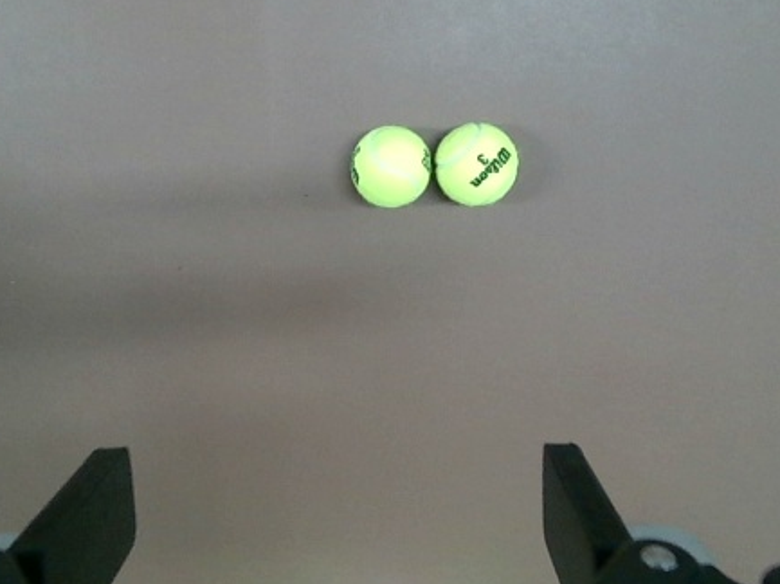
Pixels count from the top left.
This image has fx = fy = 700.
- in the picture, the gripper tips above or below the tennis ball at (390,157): below
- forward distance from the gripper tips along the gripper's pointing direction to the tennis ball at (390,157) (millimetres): 402
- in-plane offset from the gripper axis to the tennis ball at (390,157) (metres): right 0.019, up 0.051
